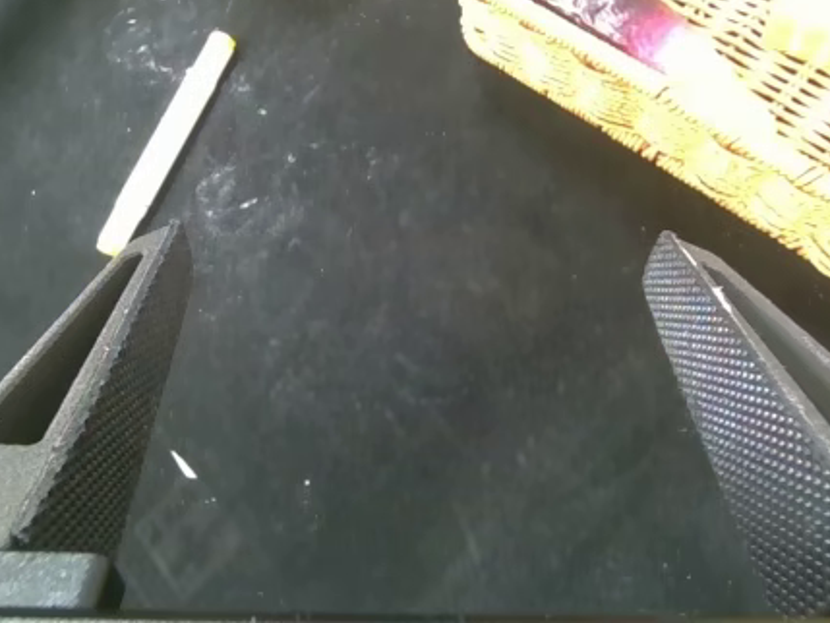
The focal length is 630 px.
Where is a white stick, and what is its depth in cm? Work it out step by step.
Position in the image: (202, 80)
Opposite edges: (106, 252), (226, 35)
Apparent size = √((226 - 106)² + (252 - 35)²) = 248 px
Physical size ≈ 15.5 cm
Distance = focal length × physical size / apparent size = 630 × 15.5 / 248 = 39.4 cm
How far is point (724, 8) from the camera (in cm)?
28.7
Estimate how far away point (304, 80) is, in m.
0.372
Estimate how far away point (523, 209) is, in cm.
30.7
